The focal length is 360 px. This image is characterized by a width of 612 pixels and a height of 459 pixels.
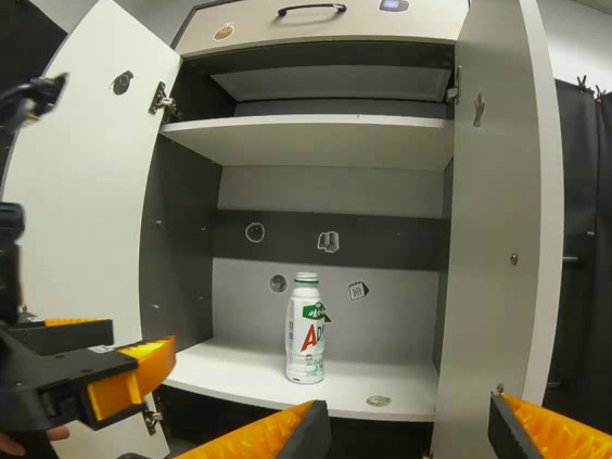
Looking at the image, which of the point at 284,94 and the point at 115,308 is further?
the point at 284,94

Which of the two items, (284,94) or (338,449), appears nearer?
(338,449)

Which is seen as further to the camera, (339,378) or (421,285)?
(421,285)

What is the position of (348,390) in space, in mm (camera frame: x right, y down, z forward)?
(53, 277, 477)

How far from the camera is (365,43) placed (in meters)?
0.456

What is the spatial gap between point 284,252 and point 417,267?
274 millimetres

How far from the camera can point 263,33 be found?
1.565ft

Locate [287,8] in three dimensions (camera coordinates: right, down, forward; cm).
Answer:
(-6.2, -40.4, 46.2)

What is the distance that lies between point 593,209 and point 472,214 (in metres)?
1.015

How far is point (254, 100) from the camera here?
755 millimetres

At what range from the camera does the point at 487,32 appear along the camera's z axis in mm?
249

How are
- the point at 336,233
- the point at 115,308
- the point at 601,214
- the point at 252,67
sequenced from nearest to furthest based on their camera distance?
1. the point at 115,308
2. the point at 252,67
3. the point at 336,233
4. the point at 601,214

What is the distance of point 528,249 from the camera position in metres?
0.161

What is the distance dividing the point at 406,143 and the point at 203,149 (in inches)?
14.67

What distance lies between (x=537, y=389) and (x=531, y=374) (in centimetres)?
1.2

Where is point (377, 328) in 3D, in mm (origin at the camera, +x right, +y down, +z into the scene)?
(138, 228, 667)

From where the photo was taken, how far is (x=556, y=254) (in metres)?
0.143

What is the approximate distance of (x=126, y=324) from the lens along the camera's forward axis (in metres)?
0.463

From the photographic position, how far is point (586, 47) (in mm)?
1052

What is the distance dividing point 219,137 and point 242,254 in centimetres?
29.8

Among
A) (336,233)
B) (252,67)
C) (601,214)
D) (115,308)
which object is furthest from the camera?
(601,214)

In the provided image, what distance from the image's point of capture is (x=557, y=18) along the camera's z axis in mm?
1112

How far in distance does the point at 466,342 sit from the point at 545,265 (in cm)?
15.8
